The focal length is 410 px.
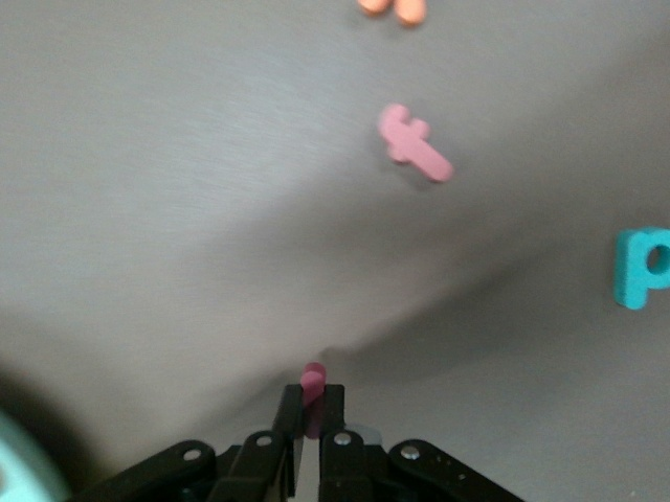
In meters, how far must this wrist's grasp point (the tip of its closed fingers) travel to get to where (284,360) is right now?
0.023

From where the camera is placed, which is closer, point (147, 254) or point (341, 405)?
point (341, 405)

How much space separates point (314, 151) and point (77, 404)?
5.92 inches

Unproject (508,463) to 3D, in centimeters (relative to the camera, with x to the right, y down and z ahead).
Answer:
(7.6, 9.3, 18.0)

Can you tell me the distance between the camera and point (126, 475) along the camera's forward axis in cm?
10.1

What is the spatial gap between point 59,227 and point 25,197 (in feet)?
0.056

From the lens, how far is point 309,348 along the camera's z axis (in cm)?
17.2

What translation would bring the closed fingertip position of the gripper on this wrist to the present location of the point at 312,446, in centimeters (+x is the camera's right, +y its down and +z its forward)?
(-0.1, 2.3, 1.7)

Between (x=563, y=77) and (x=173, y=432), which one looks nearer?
(x=563, y=77)

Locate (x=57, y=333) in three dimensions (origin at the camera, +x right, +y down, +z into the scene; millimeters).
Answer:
(-120, 33, 171)

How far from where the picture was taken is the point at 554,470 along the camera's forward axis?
0.593ft

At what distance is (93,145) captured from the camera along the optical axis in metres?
0.158

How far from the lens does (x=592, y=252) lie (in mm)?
163

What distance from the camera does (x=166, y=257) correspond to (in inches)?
6.51

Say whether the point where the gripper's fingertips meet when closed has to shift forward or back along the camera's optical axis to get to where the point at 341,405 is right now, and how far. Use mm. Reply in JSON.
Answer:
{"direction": "back", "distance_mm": 19}

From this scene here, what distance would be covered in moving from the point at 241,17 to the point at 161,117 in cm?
4.8

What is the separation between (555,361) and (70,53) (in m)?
0.229

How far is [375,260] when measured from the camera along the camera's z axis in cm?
16.5

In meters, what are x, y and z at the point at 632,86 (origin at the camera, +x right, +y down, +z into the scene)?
(0.110, -0.064, 0.151)

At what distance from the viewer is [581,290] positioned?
165 millimetres

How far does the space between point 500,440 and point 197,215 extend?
16.2 centimetres

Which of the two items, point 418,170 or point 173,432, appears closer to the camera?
point 418,170

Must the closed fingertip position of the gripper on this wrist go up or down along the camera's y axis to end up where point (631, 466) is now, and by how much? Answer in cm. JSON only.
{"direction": "down", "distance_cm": 3.2}

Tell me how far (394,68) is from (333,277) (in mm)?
84

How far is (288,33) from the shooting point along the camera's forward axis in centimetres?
14.9
